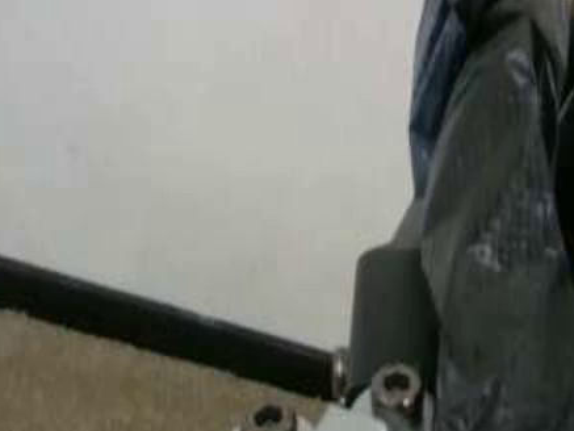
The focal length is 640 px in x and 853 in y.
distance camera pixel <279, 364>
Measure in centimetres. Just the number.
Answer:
72.5
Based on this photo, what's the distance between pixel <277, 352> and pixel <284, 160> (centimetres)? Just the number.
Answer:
18.6
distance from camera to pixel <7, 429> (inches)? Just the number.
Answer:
25.0
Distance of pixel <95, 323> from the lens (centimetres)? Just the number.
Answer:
71.3
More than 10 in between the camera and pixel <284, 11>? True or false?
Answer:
True.
